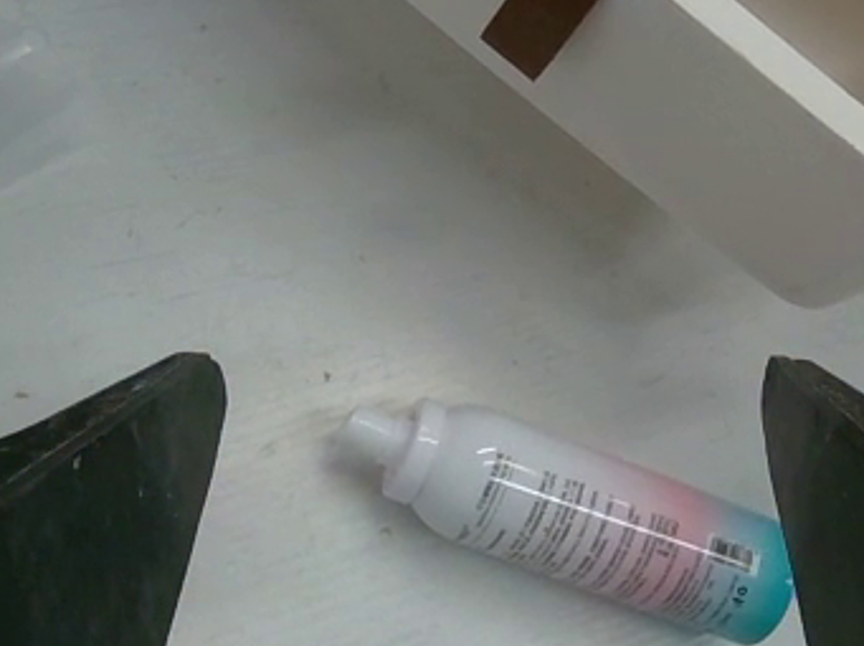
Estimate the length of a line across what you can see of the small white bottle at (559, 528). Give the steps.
True size ≈ 4.2 cm
Edge pixels: (542, 574), (588, 451)
Apparent size = √((588 - 542)² + (574 - 451)²) = 131 px
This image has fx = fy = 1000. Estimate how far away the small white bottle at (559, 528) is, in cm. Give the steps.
Depth = focal length · true size / apparent size = 1000 · 4.2 / 131 = 32.1 cm
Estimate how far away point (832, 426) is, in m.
0.116
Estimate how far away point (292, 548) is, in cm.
31.8
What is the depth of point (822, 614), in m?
0.121
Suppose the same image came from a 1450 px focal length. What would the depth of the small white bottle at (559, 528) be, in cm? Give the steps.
Depth = focal length · true size / apparent size = 1450 · 4.2 / 131 = 46.5 cm
